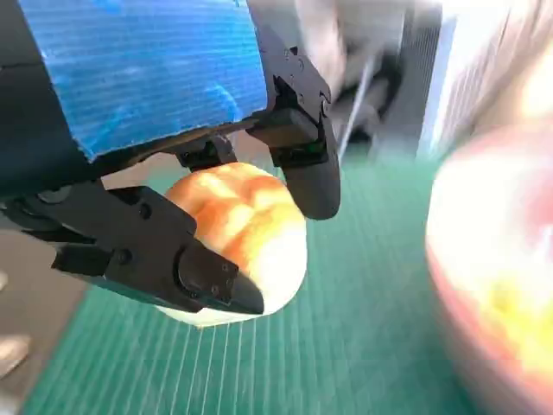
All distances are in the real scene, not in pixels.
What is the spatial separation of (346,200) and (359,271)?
0.092 metres

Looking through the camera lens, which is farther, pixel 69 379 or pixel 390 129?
pixel 390 129

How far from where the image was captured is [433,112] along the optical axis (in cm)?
112.8

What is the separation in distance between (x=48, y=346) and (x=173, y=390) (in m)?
0.109

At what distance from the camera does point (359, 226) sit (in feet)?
1.024

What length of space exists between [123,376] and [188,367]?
4.3 centimetres

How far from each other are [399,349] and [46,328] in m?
0.262

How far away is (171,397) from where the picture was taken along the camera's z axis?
8.17 inches

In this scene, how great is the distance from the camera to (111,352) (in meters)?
0.237

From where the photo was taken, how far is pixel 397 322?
23.9 cm

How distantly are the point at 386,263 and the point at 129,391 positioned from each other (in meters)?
0.208

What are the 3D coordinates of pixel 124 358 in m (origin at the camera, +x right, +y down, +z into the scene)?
(-0.104, 0.103, 0.232)

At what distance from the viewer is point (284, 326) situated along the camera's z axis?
0.242 metres

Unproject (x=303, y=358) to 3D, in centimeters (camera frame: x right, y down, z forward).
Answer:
(1.9, 9.8, 22.2)

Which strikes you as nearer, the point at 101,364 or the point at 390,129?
the point at 101,364

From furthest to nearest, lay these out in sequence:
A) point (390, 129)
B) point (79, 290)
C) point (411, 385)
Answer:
point (390, 129) → point (79, 290) → point (411, 385)

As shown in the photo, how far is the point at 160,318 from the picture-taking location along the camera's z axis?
0.837 ft

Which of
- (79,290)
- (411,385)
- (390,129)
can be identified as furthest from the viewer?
(390,129)

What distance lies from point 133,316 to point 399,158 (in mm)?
320

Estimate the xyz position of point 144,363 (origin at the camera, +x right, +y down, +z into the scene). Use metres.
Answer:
(-0.089, 0.104, 0.228)

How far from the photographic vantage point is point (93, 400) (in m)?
0.212

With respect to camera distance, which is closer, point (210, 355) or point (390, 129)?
point (210, 355)

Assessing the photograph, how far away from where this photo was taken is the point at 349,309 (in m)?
0.249
